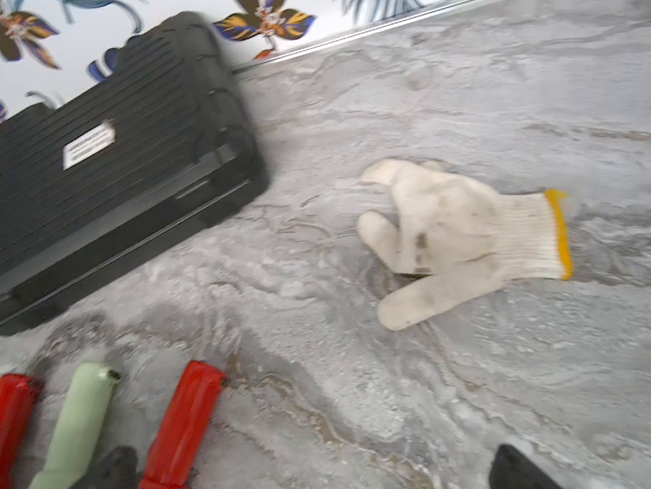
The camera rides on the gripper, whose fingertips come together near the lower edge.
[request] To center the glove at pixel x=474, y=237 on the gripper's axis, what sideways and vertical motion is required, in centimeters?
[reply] To center the glove at pixel x=474, y=237 on the tool axis, the gripper moves 12.9cm right and 3.0cm down.
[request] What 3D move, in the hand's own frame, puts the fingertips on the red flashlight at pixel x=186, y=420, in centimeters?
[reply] In the gripper's frame, the offset from the fingertips to the red flashlight at pixel x=186, y=420 is 10.9cm left, 15.6cm down and 15.0cm forward.
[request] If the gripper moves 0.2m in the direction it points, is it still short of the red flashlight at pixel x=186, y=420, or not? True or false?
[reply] false
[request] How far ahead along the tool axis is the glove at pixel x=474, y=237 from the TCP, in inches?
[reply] 8.5in more.
